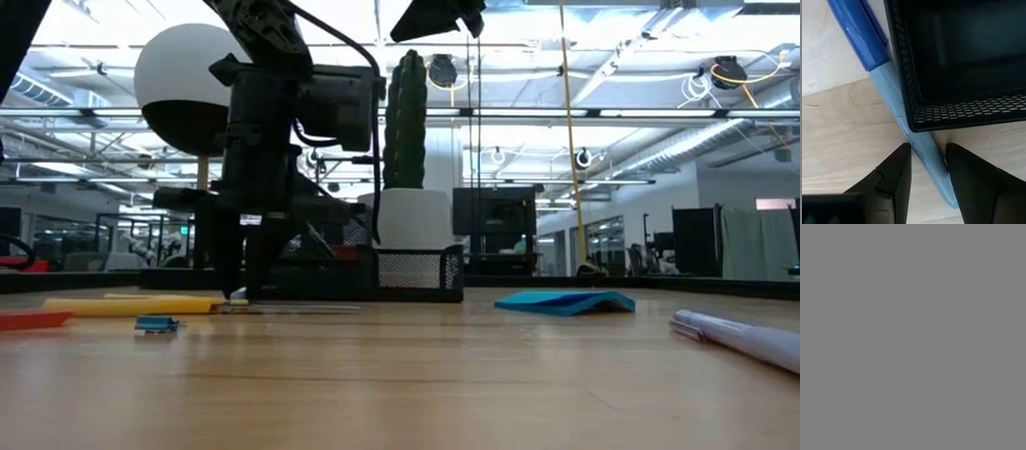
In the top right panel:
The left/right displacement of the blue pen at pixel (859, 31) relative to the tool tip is 3.2 cm to the left.
